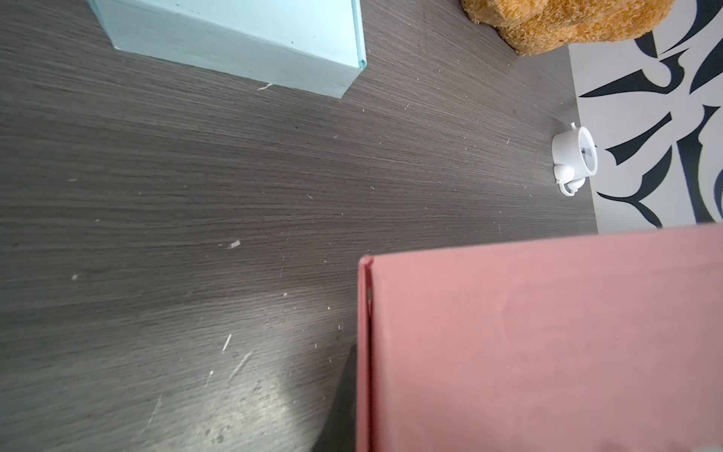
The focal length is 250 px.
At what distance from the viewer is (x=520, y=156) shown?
1.305 ft

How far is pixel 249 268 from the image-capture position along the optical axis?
17.1 centimetres

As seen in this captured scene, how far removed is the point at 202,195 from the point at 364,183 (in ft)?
0.407

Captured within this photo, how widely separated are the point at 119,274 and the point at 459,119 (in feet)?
1.124

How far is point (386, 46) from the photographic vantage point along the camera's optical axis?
270 mm

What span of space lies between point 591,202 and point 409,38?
0.528m

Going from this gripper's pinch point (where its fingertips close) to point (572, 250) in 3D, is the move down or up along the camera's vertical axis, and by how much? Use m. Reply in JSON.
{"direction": "up", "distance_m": 0.042}

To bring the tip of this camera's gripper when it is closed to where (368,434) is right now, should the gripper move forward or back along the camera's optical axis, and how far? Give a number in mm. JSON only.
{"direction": "back", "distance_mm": 37}

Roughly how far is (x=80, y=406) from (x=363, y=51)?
257 millimetres

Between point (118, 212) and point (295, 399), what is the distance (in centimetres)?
15.4

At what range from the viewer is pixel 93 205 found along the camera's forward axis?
0.442 feet

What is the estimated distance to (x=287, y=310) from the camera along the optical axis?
18.1 centimetres

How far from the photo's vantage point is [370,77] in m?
0.252

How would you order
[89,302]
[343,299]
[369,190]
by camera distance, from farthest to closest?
[369,190], [343,299], [89,302]

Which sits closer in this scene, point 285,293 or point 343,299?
point 285,293

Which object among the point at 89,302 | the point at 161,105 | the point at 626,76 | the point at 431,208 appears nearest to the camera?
the point at 89,302

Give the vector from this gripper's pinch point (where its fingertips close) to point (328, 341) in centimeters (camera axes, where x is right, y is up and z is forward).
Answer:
(-3.2, -4.0, 10.0)

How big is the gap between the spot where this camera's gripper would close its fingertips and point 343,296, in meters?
0.114

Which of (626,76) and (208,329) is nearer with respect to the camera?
(208,329)

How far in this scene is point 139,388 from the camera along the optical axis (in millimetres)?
135

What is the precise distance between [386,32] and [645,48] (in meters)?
0.649

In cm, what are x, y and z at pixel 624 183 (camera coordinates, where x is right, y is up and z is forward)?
(56.2, 6.5, 56.2)

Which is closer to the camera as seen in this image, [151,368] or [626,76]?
[151,368]

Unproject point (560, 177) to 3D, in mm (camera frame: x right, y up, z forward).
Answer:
(343, 64, 459)

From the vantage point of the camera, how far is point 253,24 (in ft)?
0.502

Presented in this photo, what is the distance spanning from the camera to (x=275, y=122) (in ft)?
0.637

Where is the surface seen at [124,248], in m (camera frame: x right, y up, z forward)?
(-0.136, -0.017, 0.139)
